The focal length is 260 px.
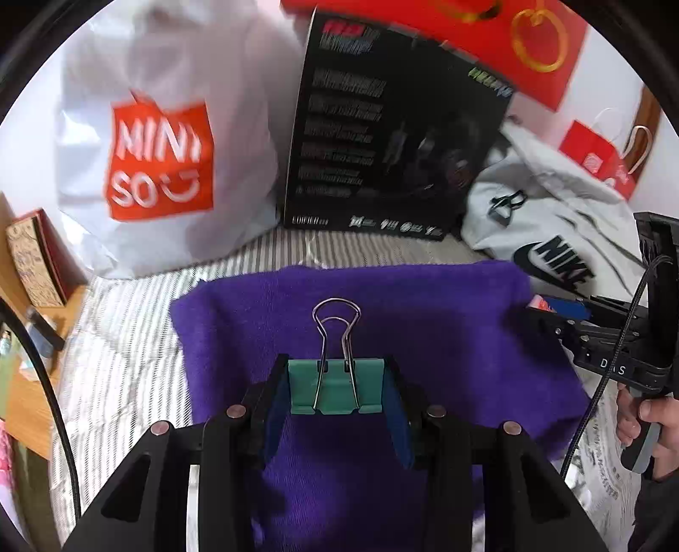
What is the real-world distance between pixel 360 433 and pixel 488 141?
304 mm

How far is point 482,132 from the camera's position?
0.217m

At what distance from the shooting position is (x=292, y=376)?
104mm

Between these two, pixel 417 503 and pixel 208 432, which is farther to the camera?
pixel 417 503

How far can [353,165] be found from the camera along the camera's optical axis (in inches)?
9.47

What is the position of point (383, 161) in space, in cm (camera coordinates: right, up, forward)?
(4.4, 11.4, 24.0)

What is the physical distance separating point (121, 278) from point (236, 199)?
0.152m

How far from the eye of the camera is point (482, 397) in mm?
186

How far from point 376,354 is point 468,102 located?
0.830ft

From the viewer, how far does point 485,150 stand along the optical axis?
0.234 metres

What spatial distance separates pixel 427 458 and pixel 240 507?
52 mm

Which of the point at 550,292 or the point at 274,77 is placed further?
the point at 550,292

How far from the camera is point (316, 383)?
0.104m

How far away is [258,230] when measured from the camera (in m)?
0.259

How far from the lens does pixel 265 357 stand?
178 mm

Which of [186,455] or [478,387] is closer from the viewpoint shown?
[186,455]

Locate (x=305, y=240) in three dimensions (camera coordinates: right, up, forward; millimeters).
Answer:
(-37, 40, 286)
